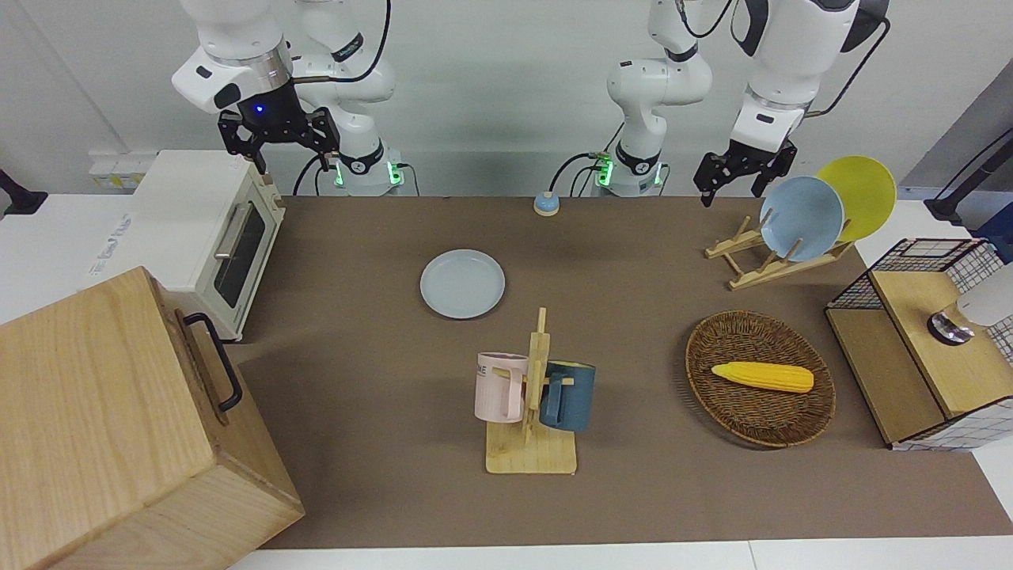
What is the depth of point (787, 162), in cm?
77.1
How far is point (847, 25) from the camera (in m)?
0.56
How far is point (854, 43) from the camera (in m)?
0.65
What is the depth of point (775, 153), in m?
0.71
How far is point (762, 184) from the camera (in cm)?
80.8
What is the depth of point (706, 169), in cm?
76.2
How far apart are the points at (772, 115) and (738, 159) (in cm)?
10.5
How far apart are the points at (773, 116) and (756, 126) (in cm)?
2.5
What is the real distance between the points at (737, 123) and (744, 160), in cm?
11.3
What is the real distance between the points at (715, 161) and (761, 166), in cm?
7.9
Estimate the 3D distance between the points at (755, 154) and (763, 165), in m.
0.05
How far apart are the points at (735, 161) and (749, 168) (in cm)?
2.8
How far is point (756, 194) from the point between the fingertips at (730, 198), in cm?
4.3
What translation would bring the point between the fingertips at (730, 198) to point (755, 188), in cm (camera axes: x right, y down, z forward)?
4.1, -1.7, -0.4
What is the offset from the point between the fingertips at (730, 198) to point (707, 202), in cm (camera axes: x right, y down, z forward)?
-4.7, 1.0, -2.1
